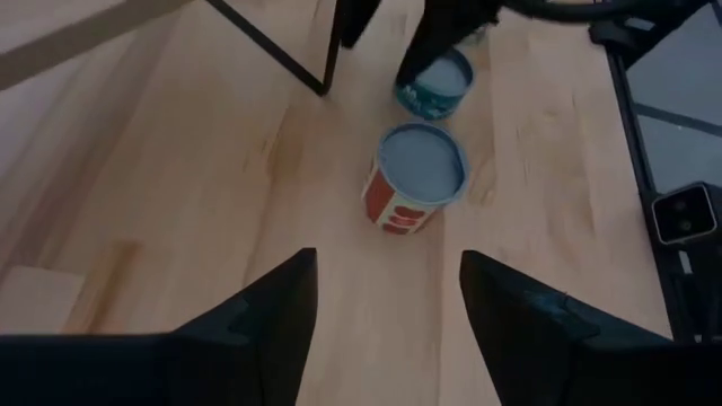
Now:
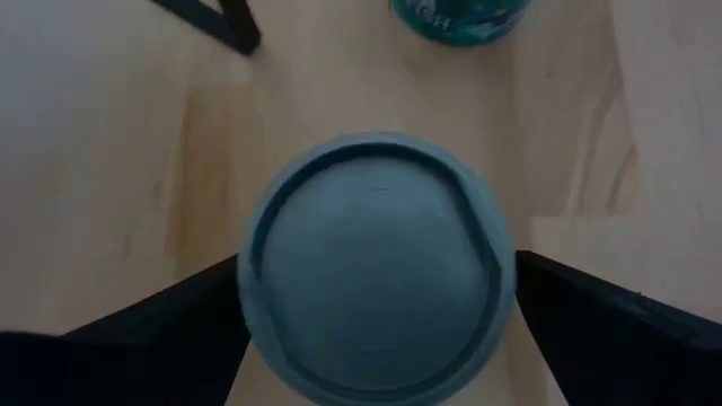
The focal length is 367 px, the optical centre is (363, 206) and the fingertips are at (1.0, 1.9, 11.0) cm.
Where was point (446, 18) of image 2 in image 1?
[419, 102]
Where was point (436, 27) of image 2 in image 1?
[414, 106]
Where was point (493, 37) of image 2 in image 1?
[439, 117]
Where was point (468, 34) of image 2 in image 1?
[428, 113]
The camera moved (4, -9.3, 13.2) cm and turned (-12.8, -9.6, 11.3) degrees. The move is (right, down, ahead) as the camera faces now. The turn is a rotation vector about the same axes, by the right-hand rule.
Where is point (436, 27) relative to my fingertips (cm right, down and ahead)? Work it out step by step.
Match in image 1: (414, 106)
Lens distortion: small
Corrected for the turn = (414, 106) rotated by (12.8, 9.6, -11.3) degrees = (454, -11)
Disparity in y = -11 − 27 = -38 px
Pixels from centre = -11 − 206 = -217 px
Depth = (focal length × move down − pixels from centre × move ahead) ÷ disparity = (367 × (-9.3) − (-217) × 13.2) ÷ (-38) = (-3413.1 − (-2864.4)) ÷ (-38) = -548.7 ÷ (-38) = 14.4 cm
Right of the camera = (x − centre x) × depth ÷ focal length = (436 − 363) × 14.4 ÷ 367 = 2.9 cm
Down from the camera = (y − centre y) × depth ÷ focal length = (27 − 206) × 14.4 ÷ 367 = -7.0 cm
From the fingertips = (right, down, depth) − fingertips = (2.9, -7.0, 14.4) − (1.0, 1.9, 11.0) = (1.9, -8.9, 3.4) cm
Between the fingers? no
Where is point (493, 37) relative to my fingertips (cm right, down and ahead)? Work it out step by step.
Match in image 1: (439, 117)
Lens distortion: small
Corrected for the turn = (439, 117) rotated by (12.8, 9.6, -11.3) degrees = (485, -5)
Disparity in y = -5 − 37 = -42 px
Pixels from centre = -5 − 206 = -211 px
Depth = (focal length × move down − pixels from centre × move ahead) ÷ disparity = (367 × (-9.3) − (-211) × 13.2) ÷ (-42) = (-3413.1 − (-2785.2)) ÷ (-42) = -627.9 ÷ (-42) = 14.9 cm
Right of the camera = (x − centre x) × depth ÷ focal length = (493 − 363) × 14.9 ÷ 367 = 5.3 cm
Down from the camera = (y − centre y) × depth ÷ focal length = (37 − 206) × 14.9 ÷ 367 = -6.9 cm
From the fingertips = (right, down, depth) − fingertips = (5.3, -6.9, 14.9) − (1.0, 1.9, 11.0) = (4.3, -8.8, 3.9) cm
Between the fingers? no
